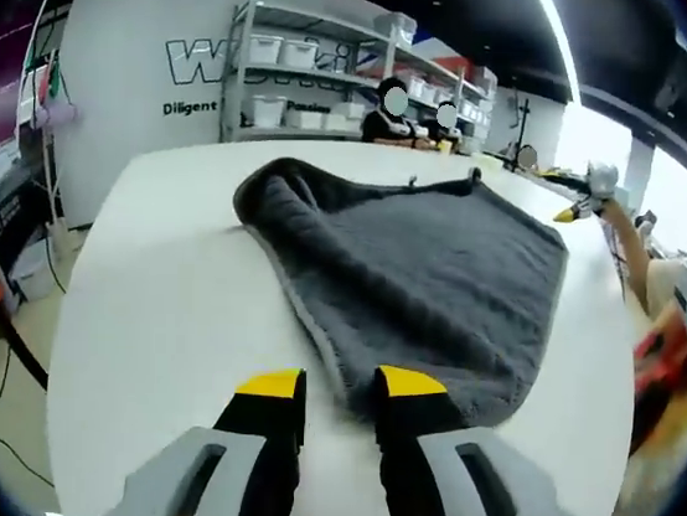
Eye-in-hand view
Report the depth value at the surface at (483,81). Measure in cm. Round it. Digits only.
Answer:
372
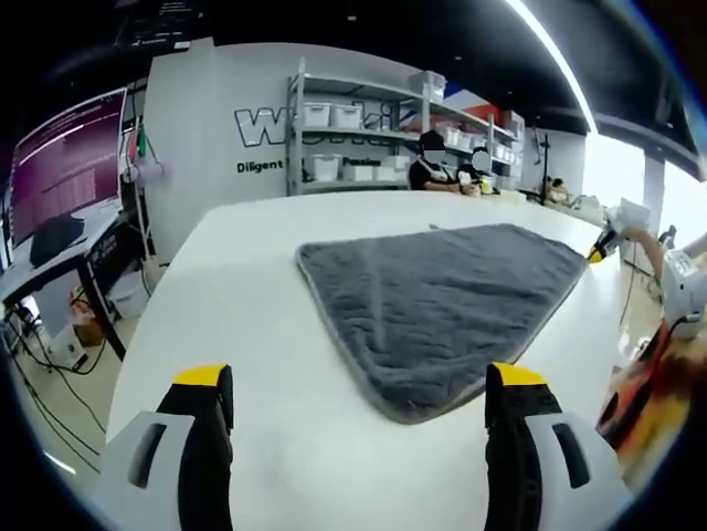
Report the depth value at the surface at (345,330). Measure in cm. Round it. Digits only.
Answer:
21
